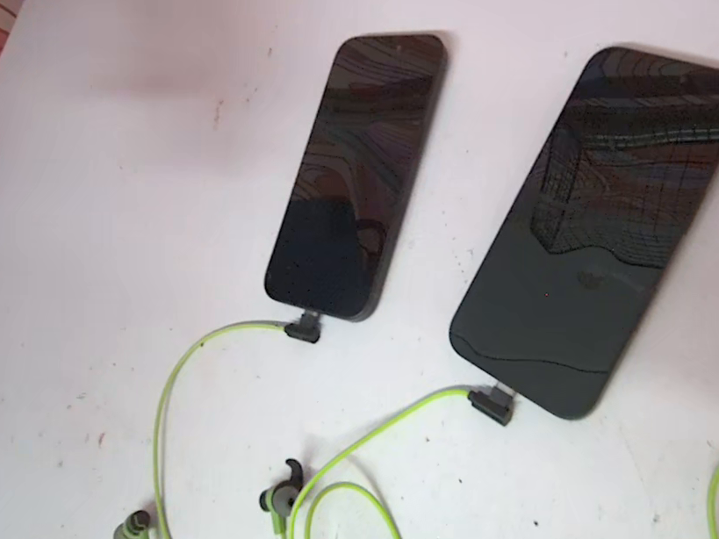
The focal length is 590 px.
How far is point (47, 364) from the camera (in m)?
0.391
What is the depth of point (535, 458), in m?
0.242
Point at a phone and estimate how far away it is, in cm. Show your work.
Position in the image: (608, 198)
Edge pixels: (511, 386), (682, 60)
Apparent span = √((682 - 511)² + (386 - 60)²) = 368 px
True span ≈ 15.1 cm
Distance = focal length × true span / apparent span = 590 × 15.1 / 368 = 24.2 cm
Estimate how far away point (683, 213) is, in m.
0.239
